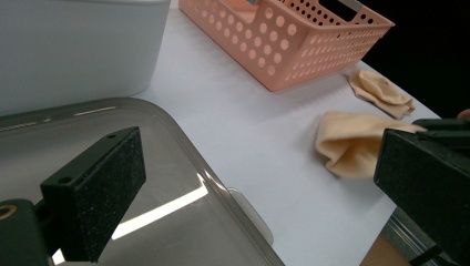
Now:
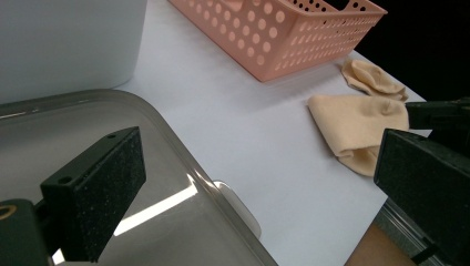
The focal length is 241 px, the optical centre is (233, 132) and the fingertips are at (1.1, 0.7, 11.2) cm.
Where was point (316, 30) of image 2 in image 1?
[326, 42]
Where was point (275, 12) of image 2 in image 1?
[287, 25]
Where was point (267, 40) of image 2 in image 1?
[278, 51]
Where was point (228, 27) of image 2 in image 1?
[240, 38]
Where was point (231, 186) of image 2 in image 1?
[242, 192]
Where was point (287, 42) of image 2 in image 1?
[298, 54]
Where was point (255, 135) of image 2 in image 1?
[265, 143]
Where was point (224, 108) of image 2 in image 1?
[236, 117]
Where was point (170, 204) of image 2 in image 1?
[179, 204]
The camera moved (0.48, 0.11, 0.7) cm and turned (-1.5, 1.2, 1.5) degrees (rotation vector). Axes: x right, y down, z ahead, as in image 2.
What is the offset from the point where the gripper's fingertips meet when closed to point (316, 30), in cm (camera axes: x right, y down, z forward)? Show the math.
Same point in image 1: (326, 42)
Lens distortion: small
Corrected for the turn = (326, 42) rotated by (1.5, -1.2, -1.5) degrees = (319, 33)
Shift in x = 319 - 316 = 3 px, too small to triangulate
Depth by eye ≈ 25.5 cm
Right of the camera = (x - centre x) * depth / focal length = (316 - 233) * 25.5 / 241 = 8.8 cm
Down from the camera = (y - centre y) * depth / focal length = (30 - 132) * 25.5 / 241 = -10.8 cm
From the fingertips = (right, down, depth) - fingertips = (8.8, -10.8, 25.5) - (1.1, 0.7, 11.2) = (7.7, -11.5, 14.3) cm
Between the fingers? no
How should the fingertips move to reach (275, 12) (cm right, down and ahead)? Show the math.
Same point in image 1: (287, 25)
Lens distortion: small
Corrected for the turn = (287, 25) rotated by (1.5, -1.2, -1.5) degrees = (279, 17)
Shift in y = 17 - 12 = 5 px, too small to triangulate
Depth by eye ≈ 21.9 cm
Right of the camera = (x - centre x) * depth / focal length = (275 - 233) * 21.9 / 241 = 3.8 cm
Down from the camera = (y - centre y) * depth / focal length = (12 - 132) * 21.9 / 241 = -10.9 cm
From the fingertips = (right, down, depth) - fingertips = (3.8, -10.9, 21.9) - (1.1, 0.7, 11.2) = (2.7, -11.6, 10.7) cm
Between the fingers? no
